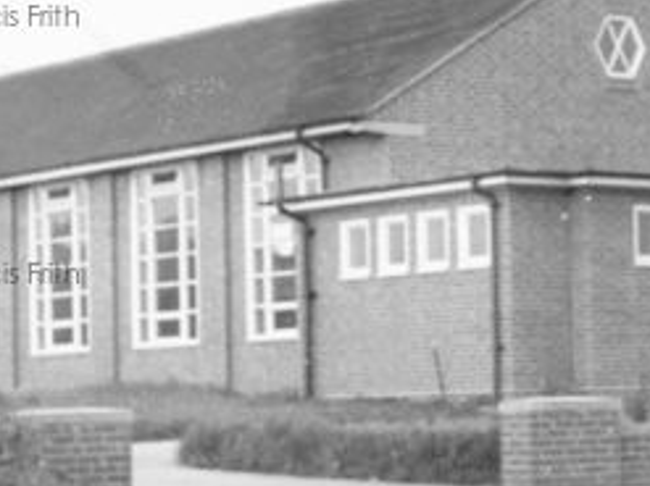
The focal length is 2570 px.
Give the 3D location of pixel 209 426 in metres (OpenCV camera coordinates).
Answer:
(-1.17, 1.86, 26.03)

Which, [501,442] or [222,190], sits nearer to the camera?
[501,442]

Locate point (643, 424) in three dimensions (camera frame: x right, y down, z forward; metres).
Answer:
(2.88, 1.64, 23.11)

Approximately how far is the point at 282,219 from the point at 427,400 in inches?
207

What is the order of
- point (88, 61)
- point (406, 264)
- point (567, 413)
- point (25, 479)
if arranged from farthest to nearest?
1. point (88, 61)
2. point (406, 264)
3. point (567, 413)
4. point (25, 479)

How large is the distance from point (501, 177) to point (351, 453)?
31.3 feet

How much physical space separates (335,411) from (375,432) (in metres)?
5.75

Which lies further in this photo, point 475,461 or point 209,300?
point 209,300

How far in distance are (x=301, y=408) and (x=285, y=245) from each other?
7.50 m

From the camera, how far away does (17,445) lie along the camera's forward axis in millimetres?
18178

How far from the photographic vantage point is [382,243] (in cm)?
3494

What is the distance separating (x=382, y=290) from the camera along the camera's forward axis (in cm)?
3474

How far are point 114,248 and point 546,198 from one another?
953 centimetres

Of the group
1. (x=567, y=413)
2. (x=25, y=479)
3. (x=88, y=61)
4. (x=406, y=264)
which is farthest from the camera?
(x=88, y=61)

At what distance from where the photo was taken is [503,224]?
32846 mm

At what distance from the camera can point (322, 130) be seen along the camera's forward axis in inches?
1416

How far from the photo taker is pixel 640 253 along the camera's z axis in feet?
111

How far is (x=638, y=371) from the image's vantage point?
33441mm

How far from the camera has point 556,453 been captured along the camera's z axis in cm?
2156

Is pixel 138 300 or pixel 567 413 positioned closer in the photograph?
pixel 567 413

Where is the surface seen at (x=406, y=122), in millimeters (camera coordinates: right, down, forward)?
(1144, -1696, 35974)

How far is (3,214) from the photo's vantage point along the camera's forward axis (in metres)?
41.9

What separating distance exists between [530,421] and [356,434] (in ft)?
8.44
